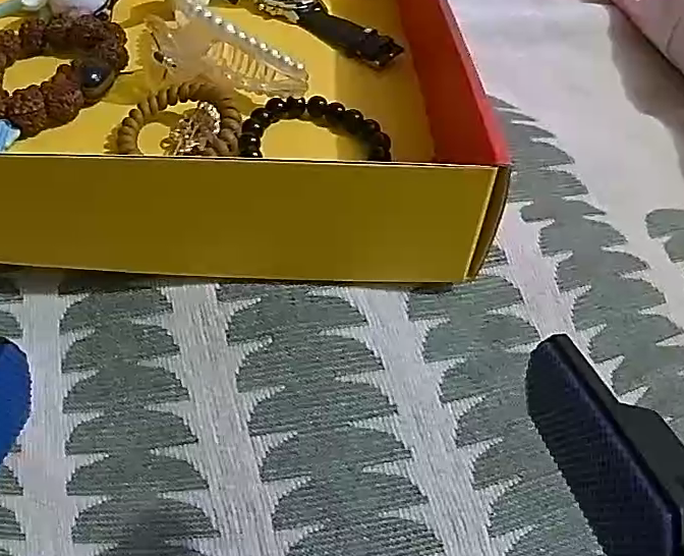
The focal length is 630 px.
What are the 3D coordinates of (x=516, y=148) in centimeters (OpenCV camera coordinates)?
(8.3, -5.9, 28.5)

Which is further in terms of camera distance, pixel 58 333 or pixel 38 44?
pixel 38 44

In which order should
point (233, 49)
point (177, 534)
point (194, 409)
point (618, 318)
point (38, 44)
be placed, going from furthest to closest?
point (38, 44) > point (233, 49) > point (618, 318) > point (194, 409) > point (177, 534)

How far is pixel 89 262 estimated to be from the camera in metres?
0.215

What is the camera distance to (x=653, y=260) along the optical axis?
256 mm

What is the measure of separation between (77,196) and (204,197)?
42 millimetres

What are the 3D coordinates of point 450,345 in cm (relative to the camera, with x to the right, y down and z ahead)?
(3.8, 2.4, 22.1)

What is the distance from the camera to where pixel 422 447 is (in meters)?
0.203

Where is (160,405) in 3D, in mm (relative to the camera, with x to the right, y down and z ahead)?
(-60, 44, 204)

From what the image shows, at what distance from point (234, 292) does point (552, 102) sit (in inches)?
8.23

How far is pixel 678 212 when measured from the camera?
11.15 inches

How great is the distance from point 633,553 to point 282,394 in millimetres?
143

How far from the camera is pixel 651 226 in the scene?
271mm

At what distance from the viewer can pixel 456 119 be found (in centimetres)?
23.8

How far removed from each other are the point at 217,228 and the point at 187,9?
0.486 ft

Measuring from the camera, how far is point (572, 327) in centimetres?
23.3

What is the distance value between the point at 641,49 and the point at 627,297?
22.2 cm

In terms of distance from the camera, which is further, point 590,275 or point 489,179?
point 590,275

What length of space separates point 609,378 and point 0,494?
0.217m

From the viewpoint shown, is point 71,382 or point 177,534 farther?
point 71,382

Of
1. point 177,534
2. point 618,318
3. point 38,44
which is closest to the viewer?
point 177,534

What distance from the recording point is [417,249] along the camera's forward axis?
212 mm

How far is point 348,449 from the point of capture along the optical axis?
0.200m
